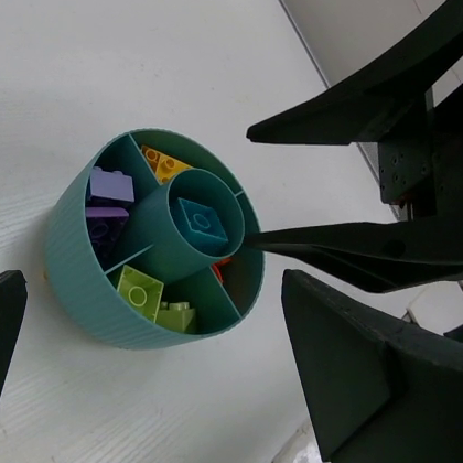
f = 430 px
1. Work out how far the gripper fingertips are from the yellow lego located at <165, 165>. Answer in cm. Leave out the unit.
18.6
